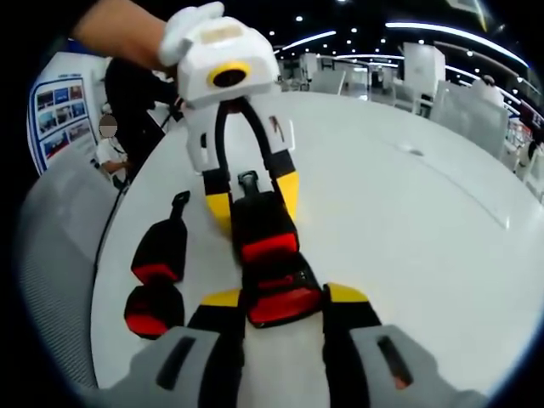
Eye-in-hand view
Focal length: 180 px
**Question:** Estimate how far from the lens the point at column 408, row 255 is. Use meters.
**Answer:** 0.135m

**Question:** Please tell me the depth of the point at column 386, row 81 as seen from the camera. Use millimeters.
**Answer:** 3525mm

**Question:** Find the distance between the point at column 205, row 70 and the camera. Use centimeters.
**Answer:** 6.7cm

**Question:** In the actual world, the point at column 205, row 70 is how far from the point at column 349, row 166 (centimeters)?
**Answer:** 24.8cm

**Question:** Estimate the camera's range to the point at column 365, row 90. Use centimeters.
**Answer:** 421.5cm

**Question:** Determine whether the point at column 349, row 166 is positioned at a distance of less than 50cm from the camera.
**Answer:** yes

